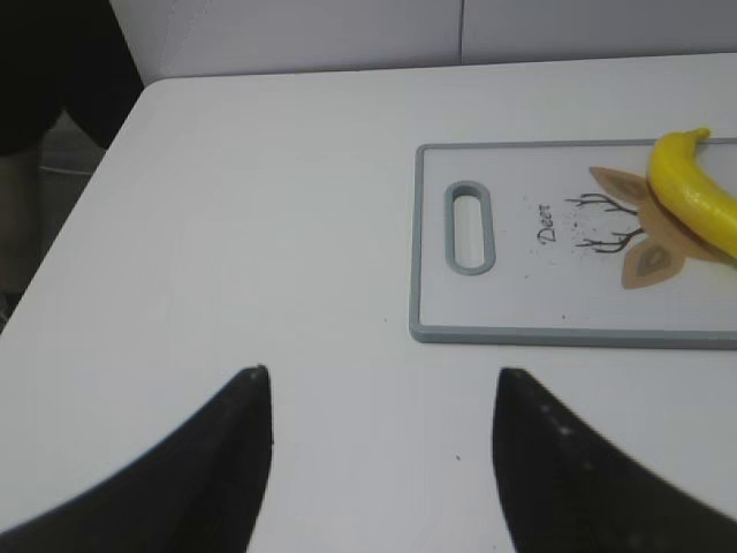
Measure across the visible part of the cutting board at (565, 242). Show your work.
Actual span ≈ 23.1 cm
Endpoints: (412, 239), (706, 245)
Span in pixels = √((706 − 412)² + (245 − 239)²) = 294 px
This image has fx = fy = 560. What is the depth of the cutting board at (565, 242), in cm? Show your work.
Distance = focal length × actual span / span in pixels = 560 × 23.1 / 294 = 44.0 cm
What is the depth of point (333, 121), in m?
0.61
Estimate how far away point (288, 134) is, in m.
0.61
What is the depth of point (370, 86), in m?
0.66
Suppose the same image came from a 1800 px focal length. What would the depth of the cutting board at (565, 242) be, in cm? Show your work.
Distance = focal length × actual span / span in pixels = 1800 × 23.1 / 294 = 141.4 cm
